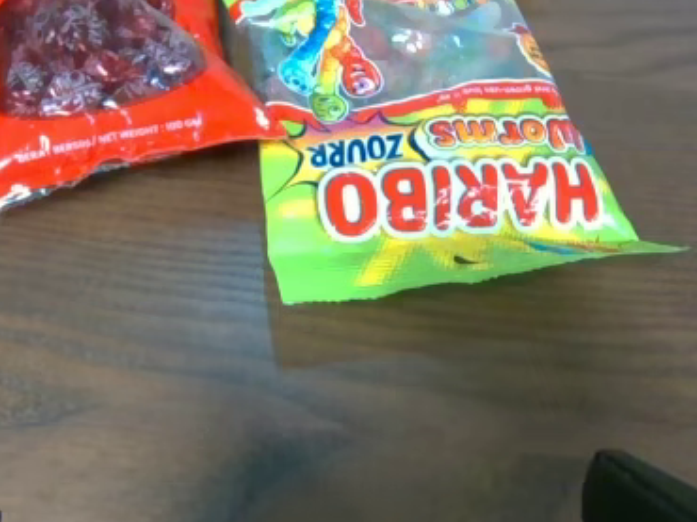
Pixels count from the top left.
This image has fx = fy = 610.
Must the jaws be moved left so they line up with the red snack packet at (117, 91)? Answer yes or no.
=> Yes.
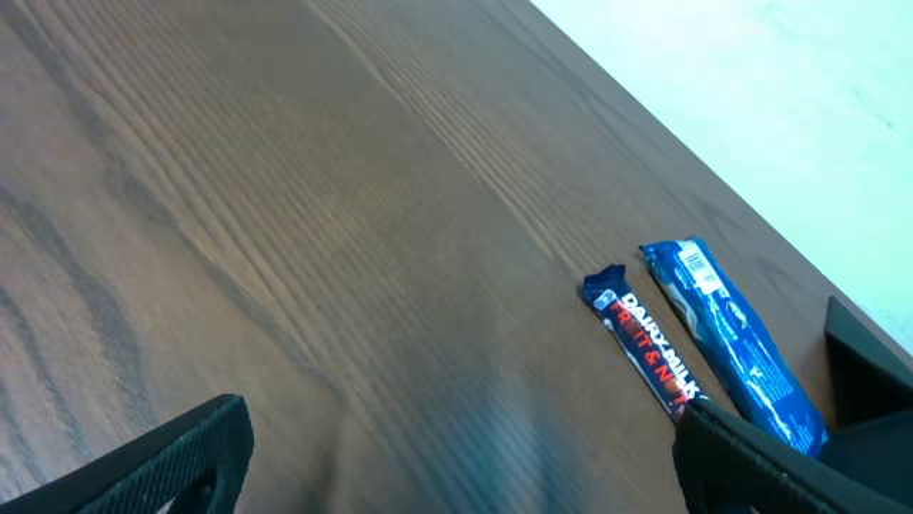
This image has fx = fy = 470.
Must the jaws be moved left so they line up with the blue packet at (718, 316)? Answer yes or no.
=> No.
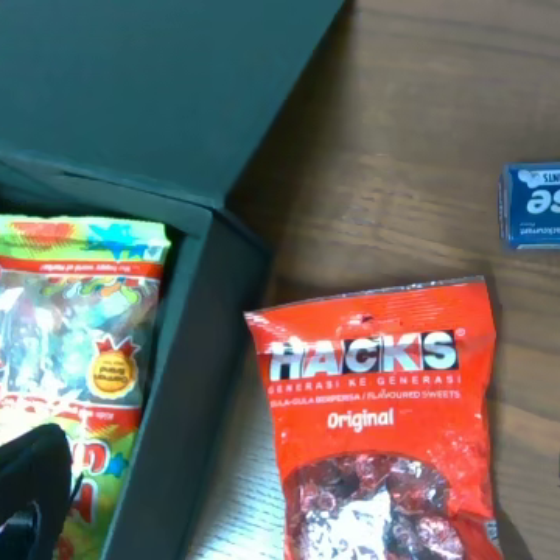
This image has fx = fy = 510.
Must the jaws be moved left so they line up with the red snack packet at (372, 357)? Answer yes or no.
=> No.
